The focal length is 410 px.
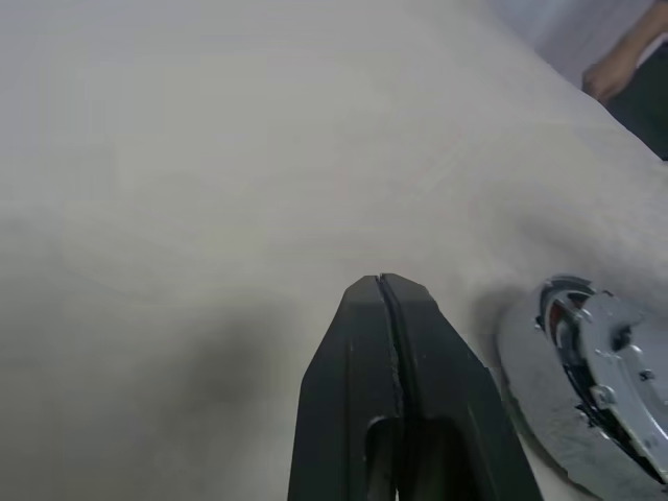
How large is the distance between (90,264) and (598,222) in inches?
12.91

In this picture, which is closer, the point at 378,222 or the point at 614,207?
the point at 378,222

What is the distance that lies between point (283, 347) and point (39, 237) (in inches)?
3.36

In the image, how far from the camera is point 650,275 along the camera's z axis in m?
0.287

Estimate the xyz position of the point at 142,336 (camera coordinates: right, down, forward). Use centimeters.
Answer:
(-5.7, 2.5, 12.1)

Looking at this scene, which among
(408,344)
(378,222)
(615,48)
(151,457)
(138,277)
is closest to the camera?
(408,344)

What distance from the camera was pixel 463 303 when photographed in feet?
0.612

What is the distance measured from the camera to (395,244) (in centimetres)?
19.2

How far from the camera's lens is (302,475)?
0.054 meters

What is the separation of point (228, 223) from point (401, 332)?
0.351 feet

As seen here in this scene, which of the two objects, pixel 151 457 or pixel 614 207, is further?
pixel 614 207

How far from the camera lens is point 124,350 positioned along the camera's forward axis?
4.61 inches

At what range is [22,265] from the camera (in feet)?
0.400

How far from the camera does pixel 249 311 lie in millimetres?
139

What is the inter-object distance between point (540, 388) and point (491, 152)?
0.197 metres

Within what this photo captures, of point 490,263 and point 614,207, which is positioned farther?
point 614,207

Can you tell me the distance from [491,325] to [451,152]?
133 millimetres

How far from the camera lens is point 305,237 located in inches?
6.79

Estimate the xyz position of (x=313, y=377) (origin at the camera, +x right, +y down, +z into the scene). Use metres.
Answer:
(-0.003, 0.020, 0.065)

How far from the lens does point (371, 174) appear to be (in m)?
0.220

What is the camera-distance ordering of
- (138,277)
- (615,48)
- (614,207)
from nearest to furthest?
(138,277) → (614,207) → (615,48)

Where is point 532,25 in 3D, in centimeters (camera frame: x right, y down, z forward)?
(43.2, -49.3, 87.5)

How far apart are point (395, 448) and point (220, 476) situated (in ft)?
0.205
